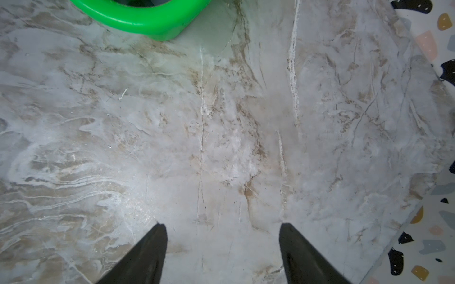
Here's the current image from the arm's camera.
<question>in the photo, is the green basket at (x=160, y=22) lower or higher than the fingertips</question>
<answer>higher</answer>
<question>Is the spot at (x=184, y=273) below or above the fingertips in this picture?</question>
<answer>below</answer>
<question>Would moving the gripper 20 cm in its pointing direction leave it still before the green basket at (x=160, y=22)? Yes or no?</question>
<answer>no</answer>
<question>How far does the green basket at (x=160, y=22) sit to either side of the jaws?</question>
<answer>5.1 cm to the left</answer>
